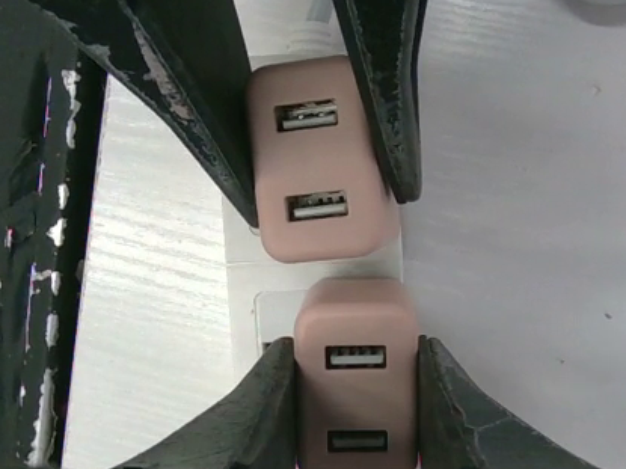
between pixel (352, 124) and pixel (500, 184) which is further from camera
pixel (500, 184)
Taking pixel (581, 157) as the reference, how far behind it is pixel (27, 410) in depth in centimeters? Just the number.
3.6
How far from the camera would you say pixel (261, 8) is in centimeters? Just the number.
20.7
